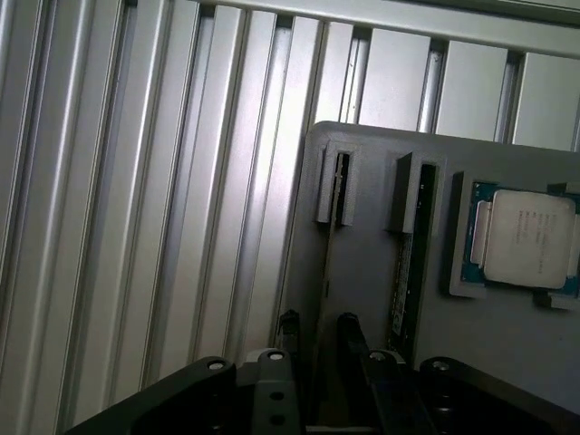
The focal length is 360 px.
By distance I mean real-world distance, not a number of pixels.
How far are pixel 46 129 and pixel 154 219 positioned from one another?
74mm

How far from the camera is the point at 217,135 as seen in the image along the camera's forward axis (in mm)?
183

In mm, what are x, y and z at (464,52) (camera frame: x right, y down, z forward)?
(89, -86, 179)

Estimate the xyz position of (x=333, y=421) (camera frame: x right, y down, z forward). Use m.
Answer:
(0.021, 0.094, 0.167)

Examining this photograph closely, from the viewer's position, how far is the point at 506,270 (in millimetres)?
158

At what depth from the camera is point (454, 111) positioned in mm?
179

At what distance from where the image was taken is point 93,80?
0.603ft

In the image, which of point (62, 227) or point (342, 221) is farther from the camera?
point (62, 227)

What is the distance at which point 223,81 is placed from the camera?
7.18 inches

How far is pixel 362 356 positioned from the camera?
0.109m

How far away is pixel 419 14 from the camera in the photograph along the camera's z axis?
17.9 centimetres

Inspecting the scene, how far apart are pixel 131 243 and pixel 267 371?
0.117m

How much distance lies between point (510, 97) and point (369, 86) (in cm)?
7.4

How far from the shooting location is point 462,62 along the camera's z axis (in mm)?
179

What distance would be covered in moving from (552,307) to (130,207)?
0.706ft

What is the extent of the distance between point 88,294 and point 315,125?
14.5 centimetres

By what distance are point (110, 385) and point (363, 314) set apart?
136mm

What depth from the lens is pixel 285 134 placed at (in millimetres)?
182

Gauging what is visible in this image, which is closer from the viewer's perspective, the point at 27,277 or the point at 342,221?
the point at 342,221

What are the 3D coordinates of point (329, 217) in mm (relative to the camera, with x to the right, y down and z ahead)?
(17, -2, 152)

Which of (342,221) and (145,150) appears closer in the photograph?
(342,221)
